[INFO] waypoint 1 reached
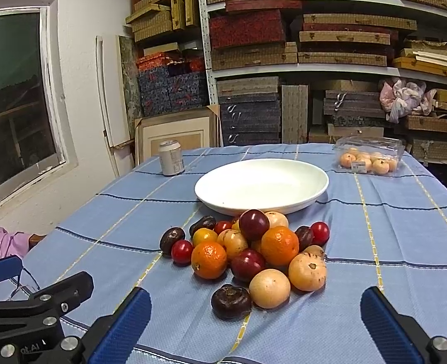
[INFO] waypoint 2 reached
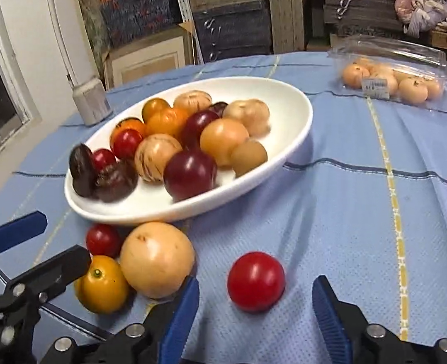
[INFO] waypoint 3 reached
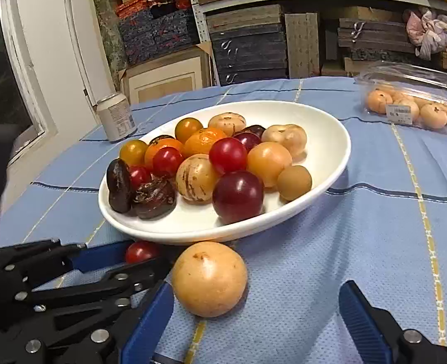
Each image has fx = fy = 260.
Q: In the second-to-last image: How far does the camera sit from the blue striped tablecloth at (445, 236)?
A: 0.121 m
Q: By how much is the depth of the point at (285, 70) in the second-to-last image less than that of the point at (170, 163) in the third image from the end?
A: 0.262 m
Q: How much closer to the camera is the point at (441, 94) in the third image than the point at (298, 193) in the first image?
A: 0.226 m
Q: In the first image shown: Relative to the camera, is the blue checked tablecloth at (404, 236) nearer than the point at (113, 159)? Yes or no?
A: Yes
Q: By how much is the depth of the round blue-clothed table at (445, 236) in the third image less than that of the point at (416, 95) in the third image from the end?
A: 0.959 m
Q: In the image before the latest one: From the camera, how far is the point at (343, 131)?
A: 0.237 m
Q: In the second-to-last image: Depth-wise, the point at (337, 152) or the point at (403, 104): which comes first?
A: The point at (337, 152)
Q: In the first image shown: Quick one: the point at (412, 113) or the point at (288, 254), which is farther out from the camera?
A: The point at (412, 113)
